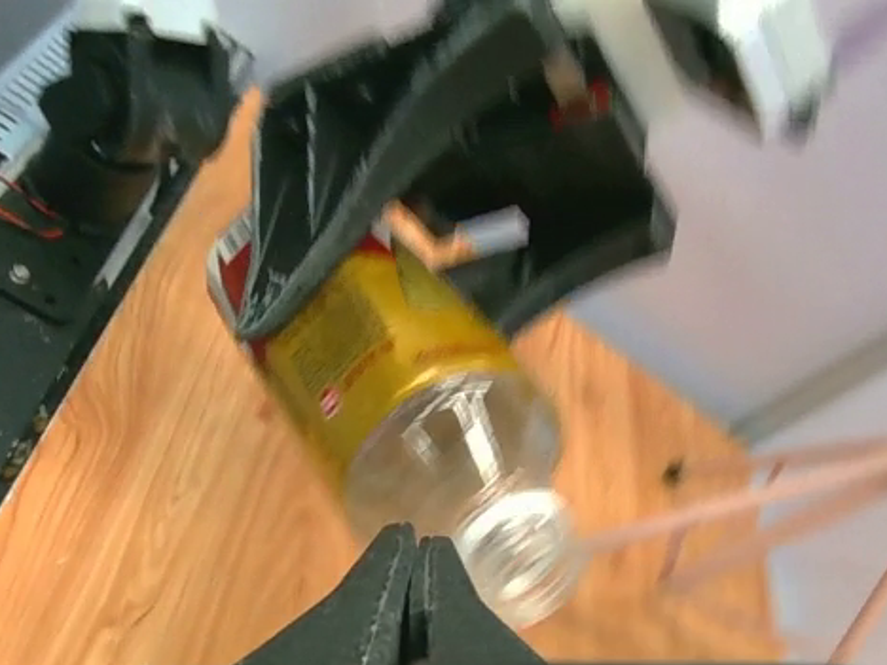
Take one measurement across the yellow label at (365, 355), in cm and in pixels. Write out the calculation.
Actual size ≈ 5.7 cm
Opposite edges: (286, 407), (459, 294)
Apparent size = √((459 - 286)² + (407 - 294)²) = 207 px
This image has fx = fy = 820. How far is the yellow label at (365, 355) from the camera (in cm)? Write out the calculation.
Distance from the camera = focal length × actual size / apparent size = 820 × 5.7 / 207 = 22.6 cm
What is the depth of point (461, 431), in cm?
19.8
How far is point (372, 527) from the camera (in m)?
0.21
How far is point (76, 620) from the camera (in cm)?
40.9
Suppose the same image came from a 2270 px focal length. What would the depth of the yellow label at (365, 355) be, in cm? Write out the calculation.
Distance from the camera = focal length × actual size / apparent size = 2270 × 5.7 / 207 = 62.5 cm
